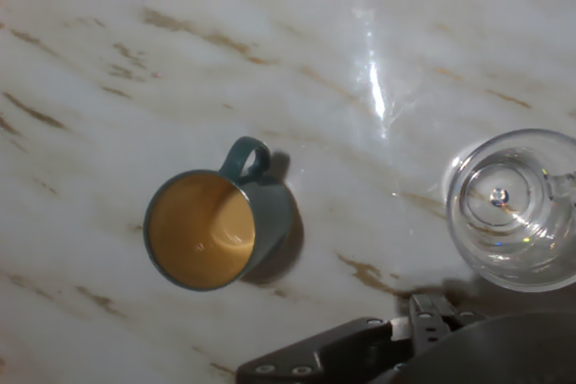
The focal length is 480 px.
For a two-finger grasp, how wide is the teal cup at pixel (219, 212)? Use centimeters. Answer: About 7.9 cm.
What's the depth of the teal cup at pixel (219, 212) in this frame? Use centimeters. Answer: About 43.2 cm.
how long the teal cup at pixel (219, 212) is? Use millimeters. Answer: About 121 mm.
